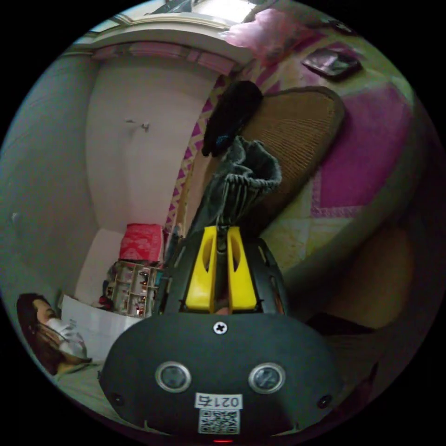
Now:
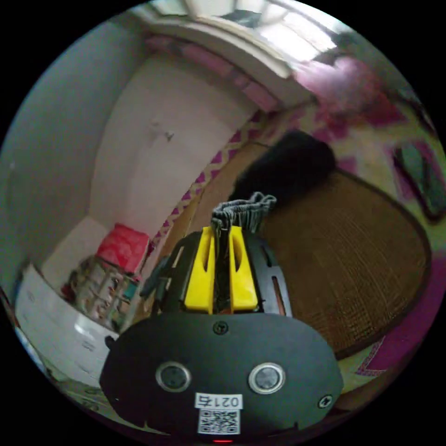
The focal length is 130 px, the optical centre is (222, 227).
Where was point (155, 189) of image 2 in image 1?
[151, 179]
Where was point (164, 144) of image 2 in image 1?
[143, 135]
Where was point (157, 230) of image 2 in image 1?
[166, 216]
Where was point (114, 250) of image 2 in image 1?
[134, 248]
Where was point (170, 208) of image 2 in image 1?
[170, 191]
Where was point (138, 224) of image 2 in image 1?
[147, 216]
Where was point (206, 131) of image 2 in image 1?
[177, 111]
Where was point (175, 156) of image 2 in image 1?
[158, 143]
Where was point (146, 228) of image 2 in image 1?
[155, 219]
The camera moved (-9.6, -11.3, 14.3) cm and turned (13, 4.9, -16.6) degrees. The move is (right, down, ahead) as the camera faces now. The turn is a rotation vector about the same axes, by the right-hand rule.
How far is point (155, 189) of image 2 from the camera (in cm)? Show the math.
Match in image 1: (151, 179)
Lens distortion: too large to triangulate
Depth ≈ 214.4 cm
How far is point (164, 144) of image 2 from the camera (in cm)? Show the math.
Match in image 1: (143, 135)
Lens distortion: too large to triangulate
Depth ≈ 166.4 cm
